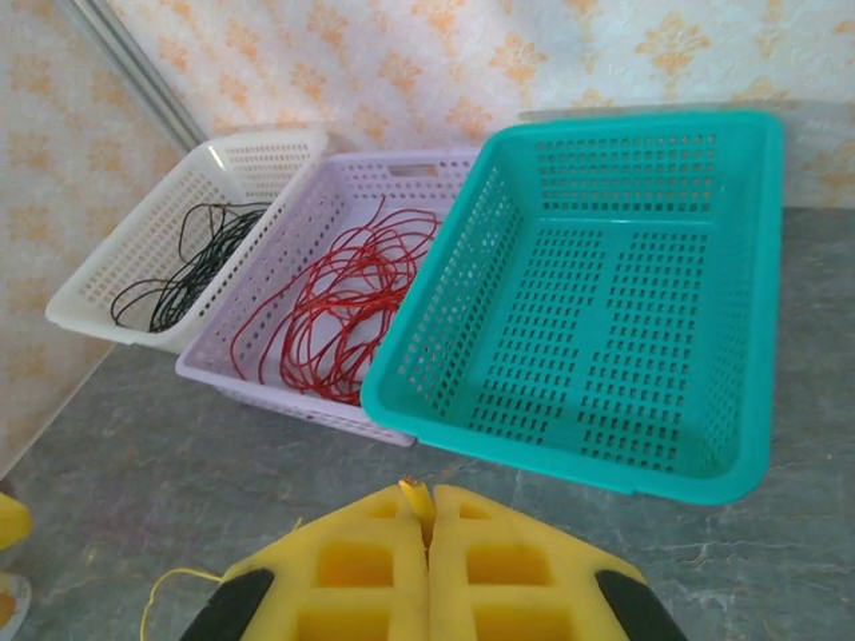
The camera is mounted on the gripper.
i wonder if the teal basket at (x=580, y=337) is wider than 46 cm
no
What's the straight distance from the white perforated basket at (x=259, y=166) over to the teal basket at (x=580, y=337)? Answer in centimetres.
54.2 cm
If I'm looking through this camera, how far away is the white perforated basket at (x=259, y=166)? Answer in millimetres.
767 mm
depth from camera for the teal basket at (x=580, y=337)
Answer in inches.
18.8 in
